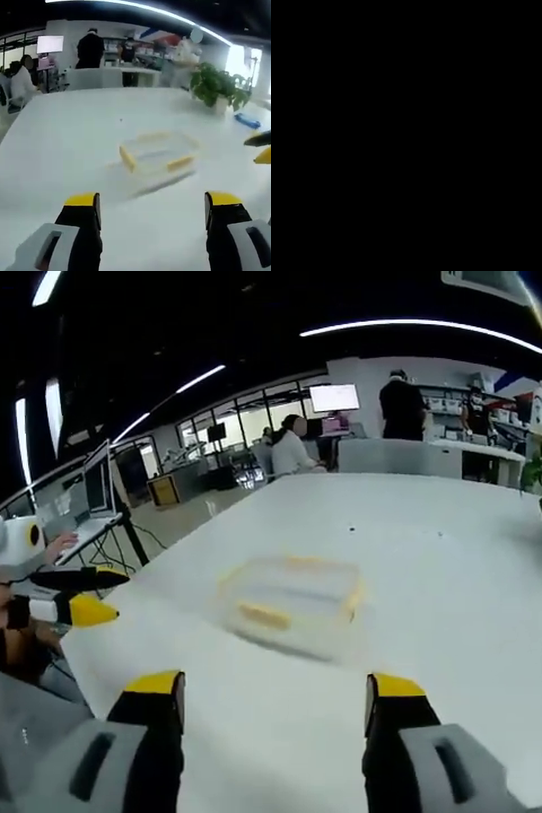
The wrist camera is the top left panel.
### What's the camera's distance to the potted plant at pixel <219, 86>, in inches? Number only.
24.6

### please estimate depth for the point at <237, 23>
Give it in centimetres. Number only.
239.6

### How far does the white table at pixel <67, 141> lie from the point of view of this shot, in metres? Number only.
0.437

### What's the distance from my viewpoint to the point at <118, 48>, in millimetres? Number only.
4161

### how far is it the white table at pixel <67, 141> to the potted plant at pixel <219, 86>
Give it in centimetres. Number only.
74.7

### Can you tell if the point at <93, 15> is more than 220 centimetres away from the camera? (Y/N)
Y.

